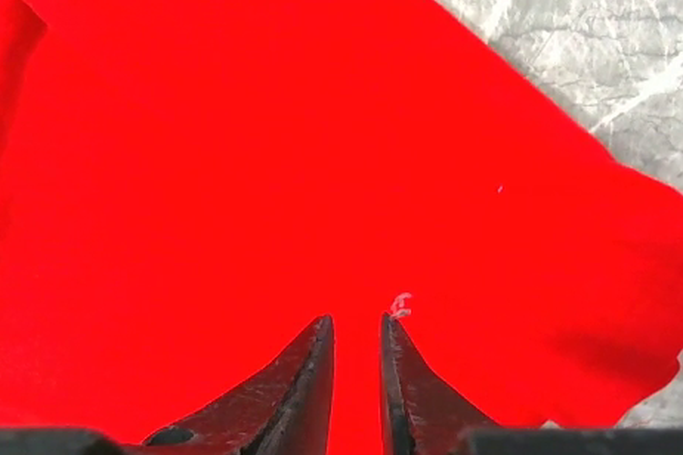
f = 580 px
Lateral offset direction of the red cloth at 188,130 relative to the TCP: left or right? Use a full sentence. To center on the red cloth at 188,130, the arm must translate left.
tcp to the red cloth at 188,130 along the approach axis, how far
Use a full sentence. The along-axis distance from the fingertips to the red cloth at 188,130 works out to 0.110 m.
